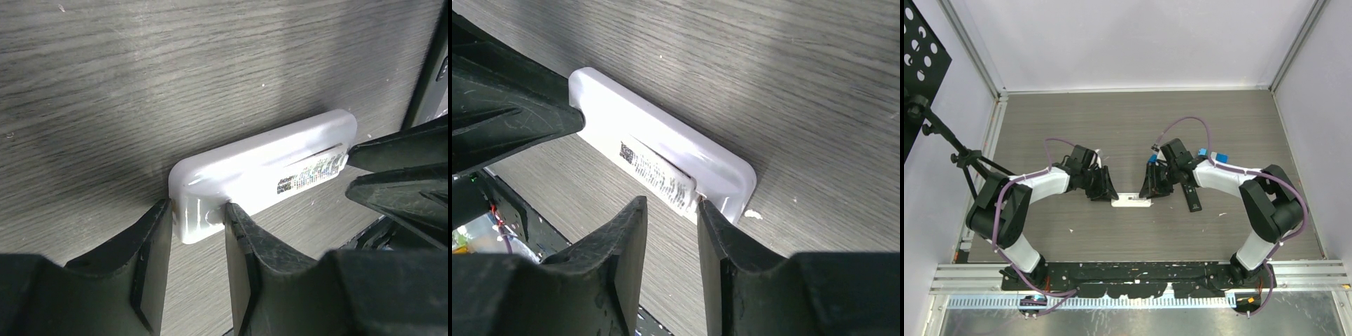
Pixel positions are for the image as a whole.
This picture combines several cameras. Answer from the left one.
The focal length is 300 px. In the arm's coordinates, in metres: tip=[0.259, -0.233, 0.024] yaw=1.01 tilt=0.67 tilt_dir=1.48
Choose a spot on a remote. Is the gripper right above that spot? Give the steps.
Remote: pixel (432, 73)
Going straight down, the gripper lands at: (195, 206)
Error right in the image ≈ 0.239 m
Error up in the image ≈ 0.026 m
Image right, in the arm's axes = (cos(yaw), sin(yaw)) = (cos(1.01), sin(1.01)) = (0.532, 0.847)
Image up, in the arm's axes = (-sin(yaw), cos(yaw)) = (-0.847, 0.532)
Move = error right * image right + error up * image up = 0.239 * (0.532, 0.847) + 0.026 * (-0.847, 0.532) = (0.105, 0.216) m
Target = tip + move = (0.259, -0.233) + (0.105, 0.216) = (0.364, -0.017) m
Length of the move = sqrt(0.105^2 + 0.216^2) = 0.240 m
Lined up (within 0.02 m)? 0.240 >= 0.02, so no
